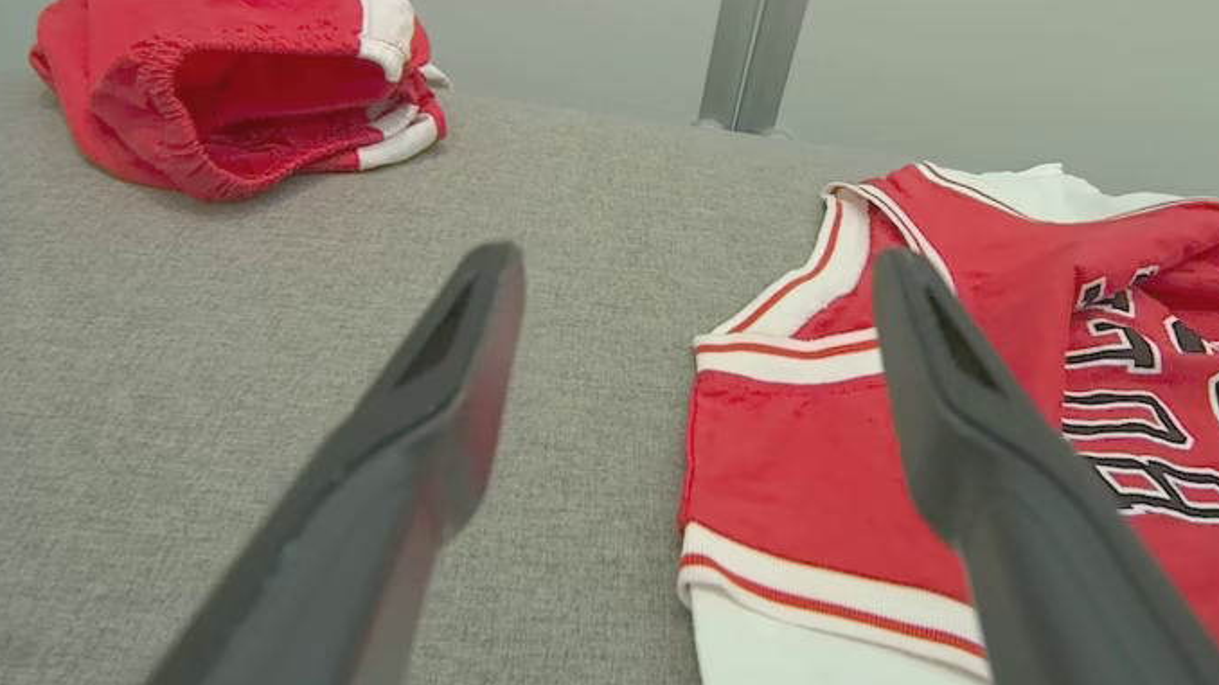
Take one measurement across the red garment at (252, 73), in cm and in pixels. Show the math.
Actual span ≈ 14.7 cm
Edge pixels: (62, 110), (426, 40)
Apparent span = sqrt((426 - 62)^2 + (110 - 40)^2) = 371 px
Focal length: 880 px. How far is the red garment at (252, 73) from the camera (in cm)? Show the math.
Depth = focal length * actual span / apparent span = 880 * 14.7 / 371 = 34.9 cm
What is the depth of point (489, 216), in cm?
35.0
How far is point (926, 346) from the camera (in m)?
0.090
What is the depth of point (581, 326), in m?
0.300
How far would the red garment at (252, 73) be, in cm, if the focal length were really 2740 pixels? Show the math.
Depth = focal length * actual span / apparent span = 2740 * 14.7 / 371 = 108.6 cm
